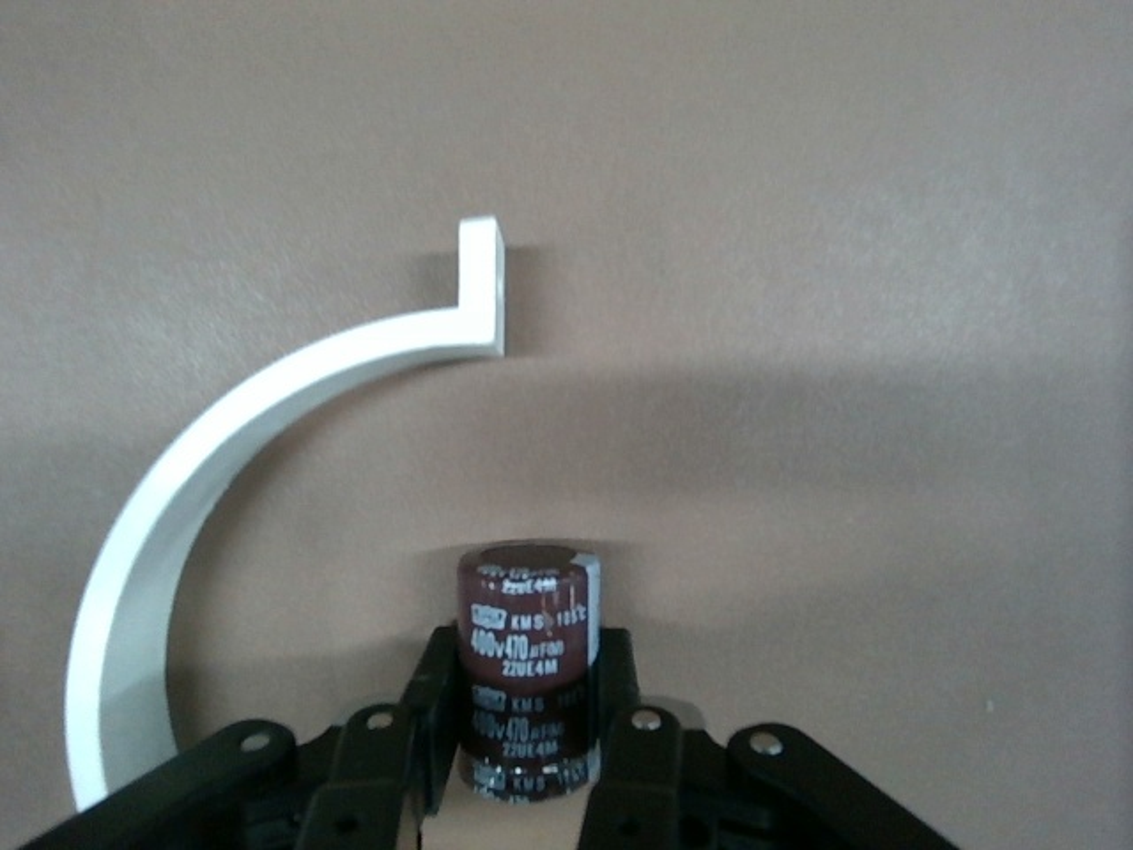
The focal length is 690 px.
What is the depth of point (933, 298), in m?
0.165
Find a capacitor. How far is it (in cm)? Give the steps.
Position in the image: (528, 597)
Edges: (466, 672), (590, 672)
Span in pixels = 590 - 466 = 124 px
Physical span ≈ 2.5 cm
Distance from the camera = focal length × physical span / span in pixels = 690 × 2.5 / 124 = 13.9 cm
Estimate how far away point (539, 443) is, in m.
0.161
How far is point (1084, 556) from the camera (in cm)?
17.2
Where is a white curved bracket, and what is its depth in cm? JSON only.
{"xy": [119, 734], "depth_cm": 14.2}
